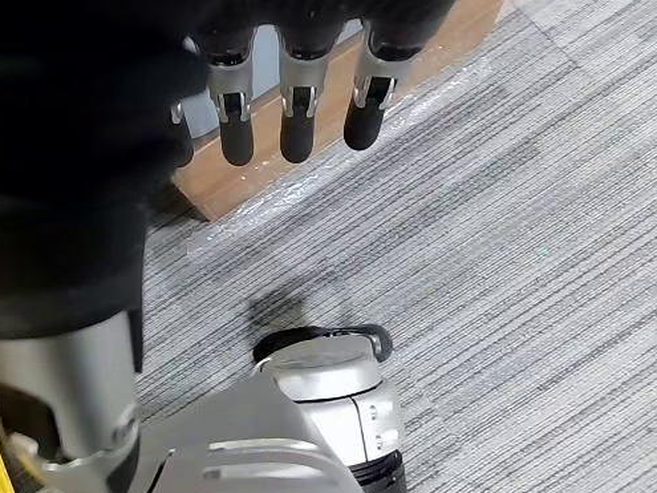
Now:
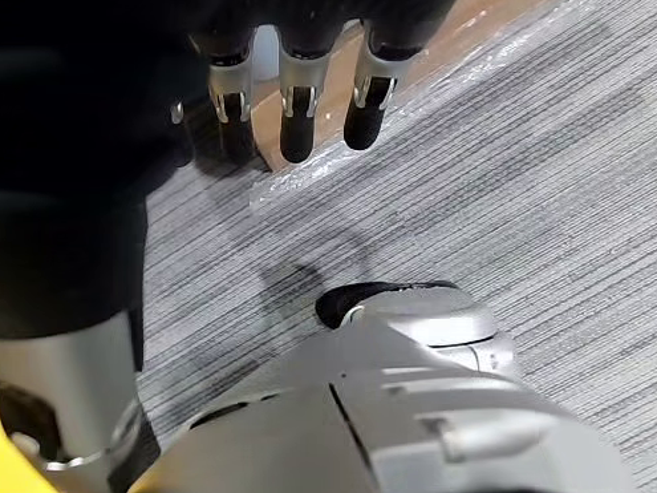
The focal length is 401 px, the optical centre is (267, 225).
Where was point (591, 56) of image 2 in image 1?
[491, 114]
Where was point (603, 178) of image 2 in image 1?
[508, 223]
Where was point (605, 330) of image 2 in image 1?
[523, 366]
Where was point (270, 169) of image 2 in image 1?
[207, 219]
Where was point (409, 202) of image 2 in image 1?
[338, 248]
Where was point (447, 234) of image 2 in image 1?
[373, 278]
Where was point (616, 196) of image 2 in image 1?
[521, 239]
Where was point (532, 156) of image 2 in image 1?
[445, 204]
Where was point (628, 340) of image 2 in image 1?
[544, 376]
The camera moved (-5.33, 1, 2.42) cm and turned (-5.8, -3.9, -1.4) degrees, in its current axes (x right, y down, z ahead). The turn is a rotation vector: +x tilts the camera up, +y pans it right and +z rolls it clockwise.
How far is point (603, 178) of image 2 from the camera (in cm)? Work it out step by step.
Same point in image 1: (508, 223)
Lens distortion: small
Corrected for the turn = (508, 223) rotated by (5.8, 3.9, 1.4) degrees = (549, 188)
Disparity in x = 549 - 603 = -54 px
Pixels from centre = 549 - 267 = 282 px
Depth = (focal length * move right - pixels from centre * move ahead) / disparity = (401 * (-5.33) - 282 * 2.42) / (-54) = (-2137.33 - 682.44) / (-54) = -2819.77 / (-54) = 52.2 cm
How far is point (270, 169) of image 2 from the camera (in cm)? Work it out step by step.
Same point in image 1: (207, 219)
Lens distortion: small
Corrected for the turn = (207, 219) rotated by (5.8, 3.9, 1.4) degrees = (235, 177)
Disparity in x = 235 - 270 = -35 px
Pixels from centre = 235 - 267 = -32 px
Depth = (focal length * move right - pixels from centre * move ahead) / disparity = (401 * (-5.33) - (-32) * 2.42) / (-35) = (-2137.33 - (-77.44)) / (-35) = -2059.89 / (-35) = 58.9 cm
